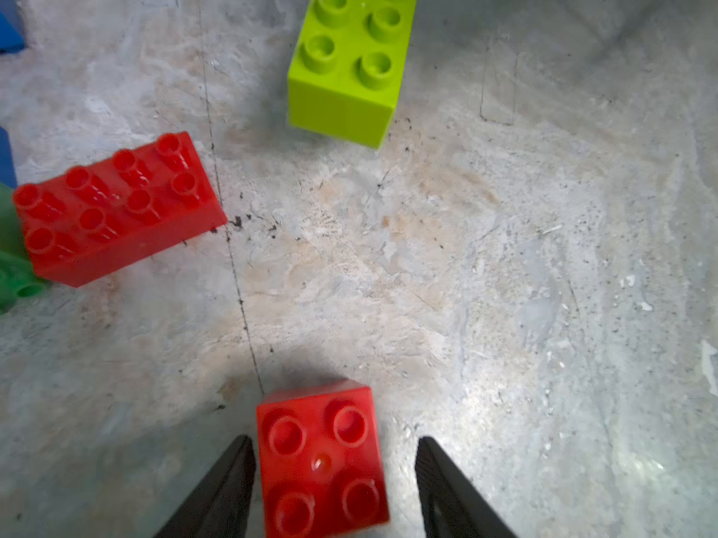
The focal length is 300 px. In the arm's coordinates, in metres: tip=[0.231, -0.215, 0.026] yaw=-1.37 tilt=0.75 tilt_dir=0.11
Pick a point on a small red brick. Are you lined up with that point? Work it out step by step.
Small red brick: pixel (322, 461)
Going straight down, the gripper lands at: (334, 445)
Gap right in the image: about -0.004 m
Gap up in the image: about 0.000 m
Image right, in the arm's axes = (cos(yaw), sin(yaw)) = (cos(-1.37), sin(-1.37)) = (0.199, -0.980)
Image up, in the arm's axes = (-sin(yaw), cos(yaw)) = (0.980, 0.199)
Move = gap right * image right + gap up * image up = -0.004 * (0.199, -0.980) + 0.000 * (0.980, 0.199) = (-0.001, 0.004) m
Target = tip + move = (0.231, -0.215) + (-0.001, 0.004) = (0.230, -0.211) m
Length of the move = sqrt((-0.001)^2 + 0.004^2) = 0.004 m
Lined up (within 0.02 m)? 0.004 < 0.02, so yes
